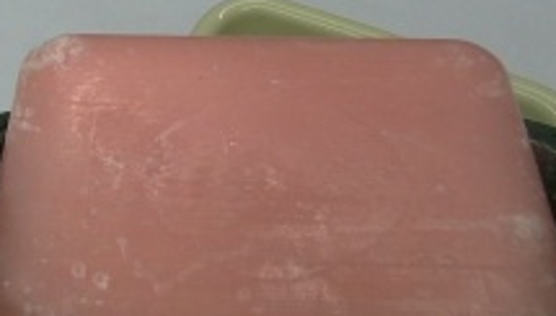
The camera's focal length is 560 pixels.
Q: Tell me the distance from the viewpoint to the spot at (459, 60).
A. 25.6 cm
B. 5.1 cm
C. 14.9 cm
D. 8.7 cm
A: D.
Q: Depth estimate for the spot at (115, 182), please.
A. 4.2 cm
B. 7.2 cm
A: B.
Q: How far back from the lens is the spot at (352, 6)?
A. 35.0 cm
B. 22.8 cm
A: B.
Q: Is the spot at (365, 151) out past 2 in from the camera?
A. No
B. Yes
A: B.
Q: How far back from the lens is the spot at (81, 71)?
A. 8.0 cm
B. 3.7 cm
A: A.
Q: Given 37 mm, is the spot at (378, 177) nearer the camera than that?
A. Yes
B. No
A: B.
